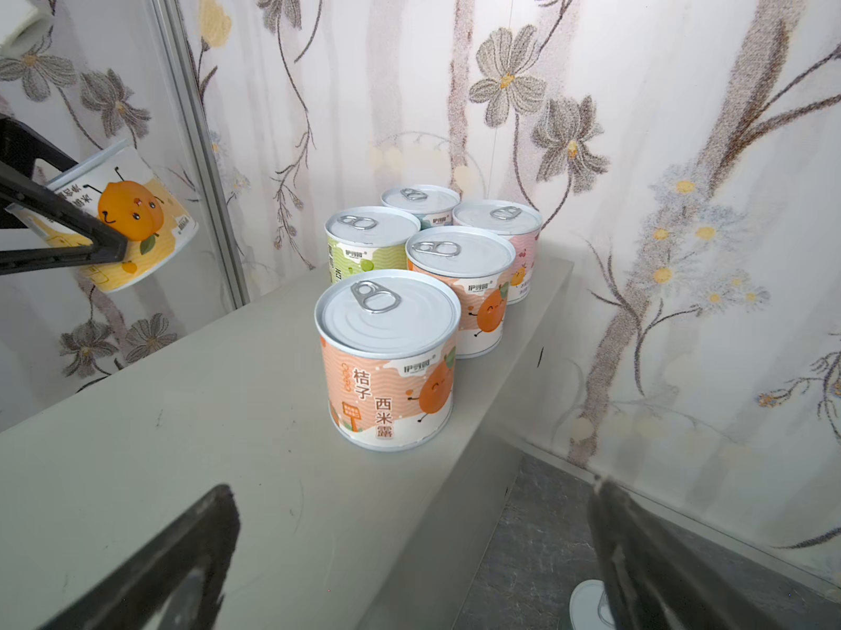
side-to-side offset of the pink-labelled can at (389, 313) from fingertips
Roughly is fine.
Left by 1 cm
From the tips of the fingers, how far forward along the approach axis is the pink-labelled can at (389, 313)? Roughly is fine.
10 cm
